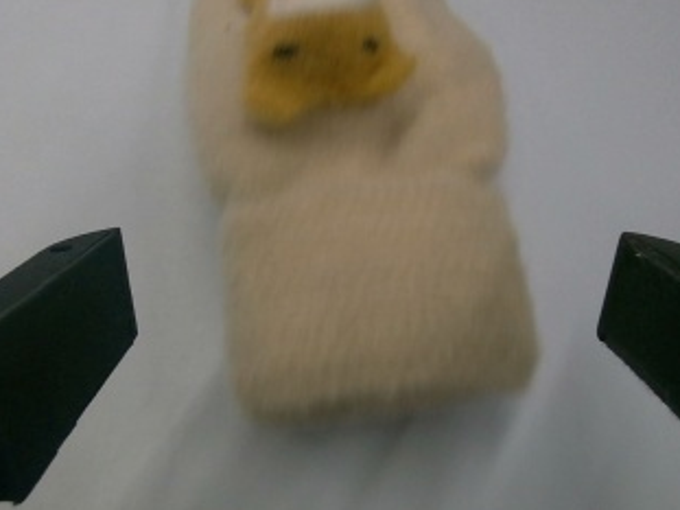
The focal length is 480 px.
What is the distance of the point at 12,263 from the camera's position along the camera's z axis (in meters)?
0.148

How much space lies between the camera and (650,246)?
0.224 ft

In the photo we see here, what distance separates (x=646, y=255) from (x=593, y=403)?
8.6 centimetres

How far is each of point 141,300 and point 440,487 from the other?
10.2cm

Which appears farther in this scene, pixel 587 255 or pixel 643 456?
pixel 587 255

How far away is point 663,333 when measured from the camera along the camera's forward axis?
0.063 metres

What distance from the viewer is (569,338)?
0.144 m

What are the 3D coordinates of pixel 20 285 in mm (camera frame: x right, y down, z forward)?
(-44, 4, 64)

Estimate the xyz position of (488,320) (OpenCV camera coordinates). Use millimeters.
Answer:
(37, 16, 119)

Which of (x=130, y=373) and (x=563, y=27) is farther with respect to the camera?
(x=563, y=27)

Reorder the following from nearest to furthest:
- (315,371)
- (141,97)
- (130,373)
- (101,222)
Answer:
(315,371) < (130,373) < (101,222) < (141,97)

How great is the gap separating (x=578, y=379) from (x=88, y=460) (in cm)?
13.9

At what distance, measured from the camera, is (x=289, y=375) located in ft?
0.377

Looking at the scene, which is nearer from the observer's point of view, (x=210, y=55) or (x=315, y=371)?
(x=315, y=371)

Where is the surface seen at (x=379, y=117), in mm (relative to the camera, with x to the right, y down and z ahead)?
(13, -47, 162)

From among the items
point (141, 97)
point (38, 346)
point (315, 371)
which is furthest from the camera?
point (141, 97)

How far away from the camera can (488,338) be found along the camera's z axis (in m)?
0.119

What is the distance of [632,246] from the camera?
6.9 centimetres

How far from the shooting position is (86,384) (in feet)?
0.236

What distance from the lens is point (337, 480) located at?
0.125 meters

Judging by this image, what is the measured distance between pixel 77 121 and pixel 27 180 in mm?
28

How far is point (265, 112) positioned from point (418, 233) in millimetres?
69

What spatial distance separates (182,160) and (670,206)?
0.558ft
